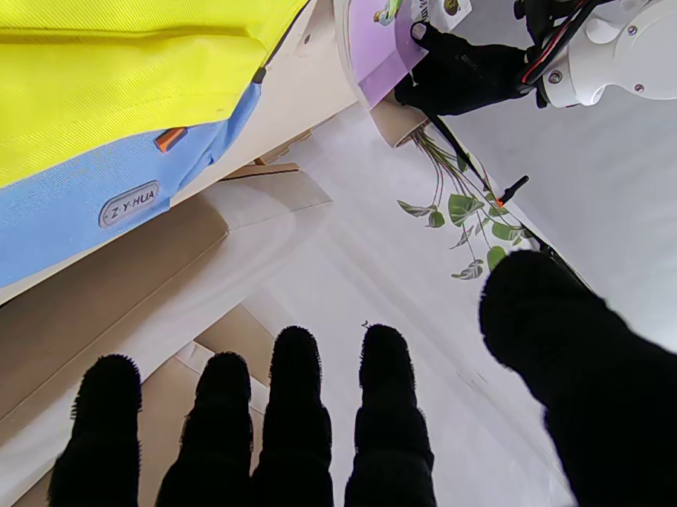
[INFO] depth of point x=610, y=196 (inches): 38.7
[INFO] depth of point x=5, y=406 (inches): 16.7
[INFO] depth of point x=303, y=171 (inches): 32.7
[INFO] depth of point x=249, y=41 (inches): 8.8
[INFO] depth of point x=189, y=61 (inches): 7.5
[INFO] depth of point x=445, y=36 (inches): 17.3
